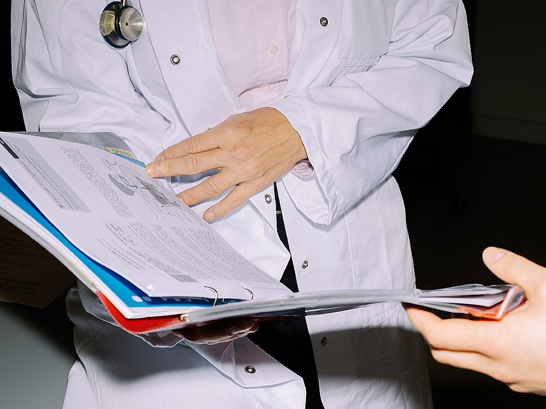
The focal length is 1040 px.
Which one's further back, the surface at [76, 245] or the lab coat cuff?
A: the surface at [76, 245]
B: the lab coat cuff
B
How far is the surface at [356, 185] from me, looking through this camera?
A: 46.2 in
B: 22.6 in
A
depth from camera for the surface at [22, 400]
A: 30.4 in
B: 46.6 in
B
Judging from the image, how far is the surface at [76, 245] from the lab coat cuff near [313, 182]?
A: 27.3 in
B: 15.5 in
B
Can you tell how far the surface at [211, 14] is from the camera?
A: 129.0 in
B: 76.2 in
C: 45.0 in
C
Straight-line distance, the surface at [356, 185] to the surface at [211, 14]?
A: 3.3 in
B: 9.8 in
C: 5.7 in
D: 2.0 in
B
